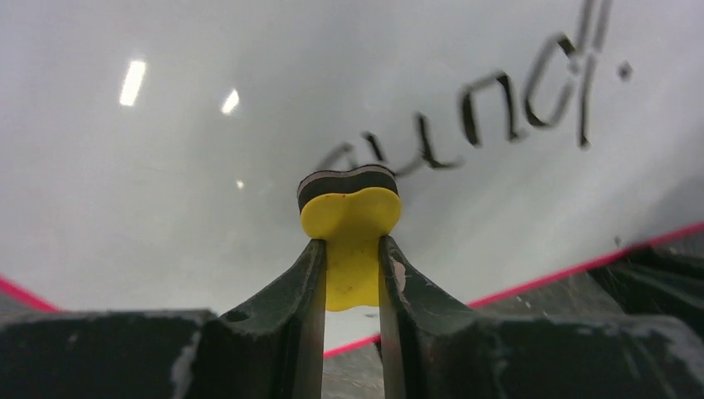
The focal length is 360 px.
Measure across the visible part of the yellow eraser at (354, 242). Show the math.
Physical size ≈ 5.8 cm
Endpoints: (345, 171), (363, 305)
Apparent size = sqrt((363 - 345)^2 + (305 - 171)^2) = 135 px
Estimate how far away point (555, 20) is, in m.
0.114
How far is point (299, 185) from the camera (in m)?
0.147
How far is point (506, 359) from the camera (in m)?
0.033
